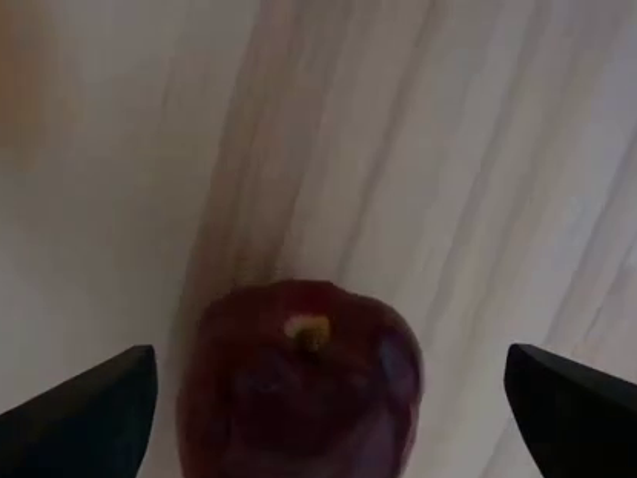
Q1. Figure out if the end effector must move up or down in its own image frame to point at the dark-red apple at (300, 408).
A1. down

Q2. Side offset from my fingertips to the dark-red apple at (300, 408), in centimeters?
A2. 0.8 centimeters to the left

